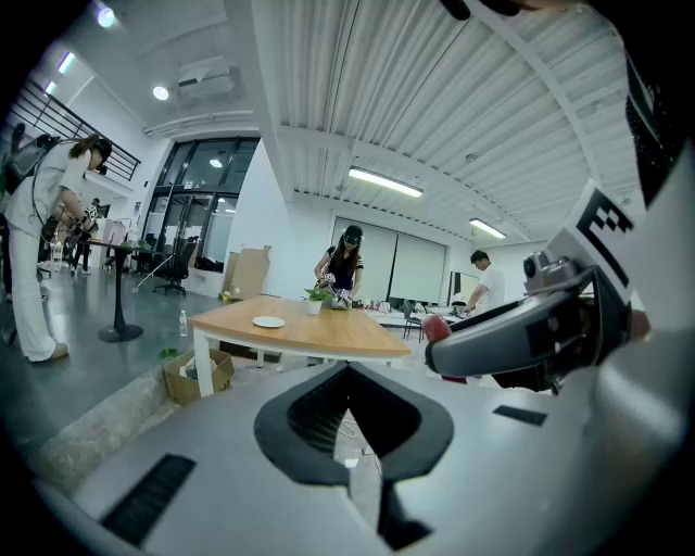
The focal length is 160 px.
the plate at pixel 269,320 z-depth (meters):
0.77
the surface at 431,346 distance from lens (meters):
0.10
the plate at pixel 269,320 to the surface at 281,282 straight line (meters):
2.99
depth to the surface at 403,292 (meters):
4.31
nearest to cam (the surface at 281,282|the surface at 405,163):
surface at 405,163
